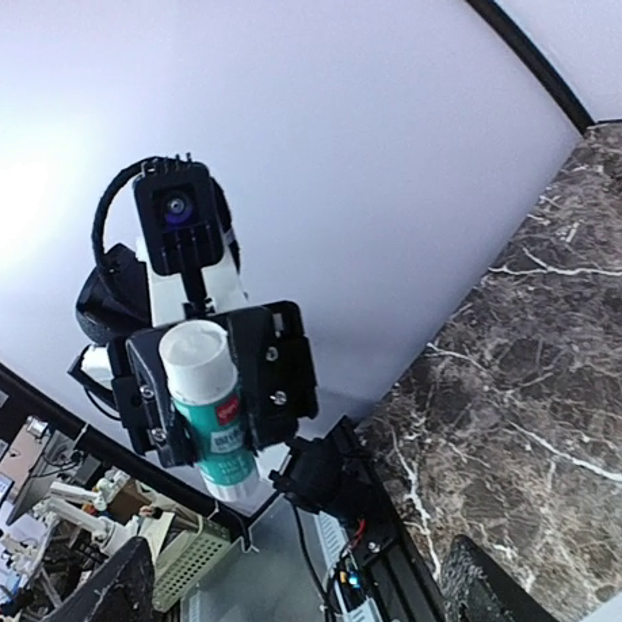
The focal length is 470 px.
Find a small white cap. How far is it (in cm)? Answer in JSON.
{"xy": [193, 348], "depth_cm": 14.1}
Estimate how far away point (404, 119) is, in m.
0.680
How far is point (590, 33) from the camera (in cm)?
52.0
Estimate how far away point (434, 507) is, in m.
0.511
